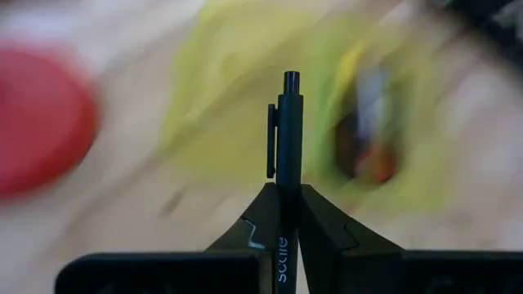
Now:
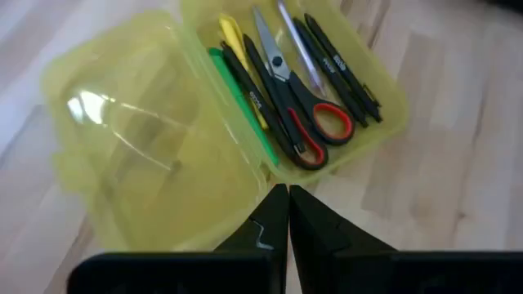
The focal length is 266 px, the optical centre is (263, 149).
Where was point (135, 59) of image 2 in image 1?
[282, 16]
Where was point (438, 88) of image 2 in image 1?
[503, 140]
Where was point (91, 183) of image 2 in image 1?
[221, 87]
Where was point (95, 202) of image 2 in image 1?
[220, 101]
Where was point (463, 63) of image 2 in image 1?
out of view
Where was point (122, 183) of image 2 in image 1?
[245, 97]
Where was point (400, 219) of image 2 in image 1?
[450, 222]
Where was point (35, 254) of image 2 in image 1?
[162, 118]
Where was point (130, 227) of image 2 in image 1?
[241, 132]
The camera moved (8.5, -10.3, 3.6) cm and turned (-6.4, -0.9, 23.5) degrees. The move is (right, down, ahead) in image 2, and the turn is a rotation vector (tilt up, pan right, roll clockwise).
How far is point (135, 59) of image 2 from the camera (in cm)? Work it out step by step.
Match in image 1: (282, 16)
Lens distortion: small
With the camera's turn undone = (282, 16) rotated by (6.4, 0.9, -23.5) degrees = (223, -20)
Shift in x = 223 - 135 = 88 px
Pixels from centre = 223 - 263 = -40 px
Depth = (focal length · move right - pixels from centre · move ahead) / shift = (266 · 8.5 - (-40) · 3.6) / 88 = (2261 - (-144)) / 88 = 2405 / 88 = 27.3 cm
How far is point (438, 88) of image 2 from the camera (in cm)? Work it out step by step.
Match in image 1: (503, 140)
Lens distortion: small
With the camera's turn undone = (503, 140) rotated by (6.4, 0.9, -23.5) degrees = (487, 10)
Shift in y = 10 - 88 = -78 px
Pixels from centre = 10 - 149 = -139 px
Depth = (focal length · move down - pixels from centre · move ahead) / shift = (266 · (-10.3) - (-139) · 3.6) / (-78) = (-2739.8 - (-500.4)) / (-78) = -2239.4 / (-78) = 28.7 cm
